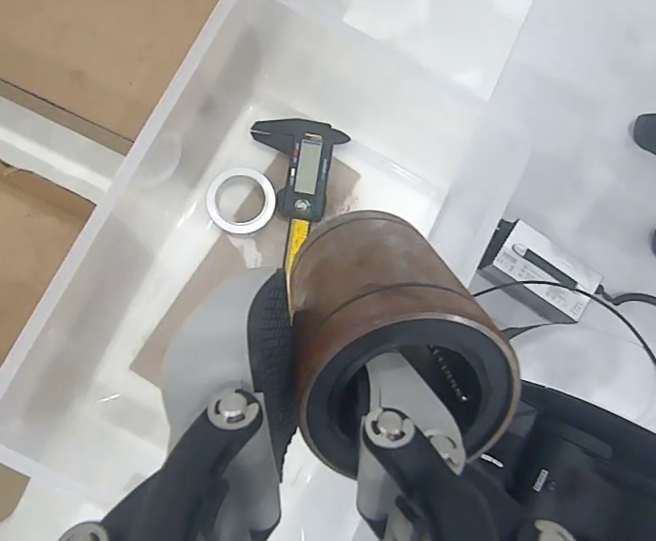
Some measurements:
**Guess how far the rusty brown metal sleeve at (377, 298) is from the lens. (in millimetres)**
111 millimetres

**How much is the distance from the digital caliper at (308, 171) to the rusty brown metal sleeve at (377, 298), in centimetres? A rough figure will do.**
24 centimetres

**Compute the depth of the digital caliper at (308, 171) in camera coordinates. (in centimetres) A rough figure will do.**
34 centimetres

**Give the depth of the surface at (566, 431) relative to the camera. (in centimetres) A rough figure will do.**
81 centimetres

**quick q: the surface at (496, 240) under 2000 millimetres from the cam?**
Yes

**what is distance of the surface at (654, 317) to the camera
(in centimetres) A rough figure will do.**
112 centimetres

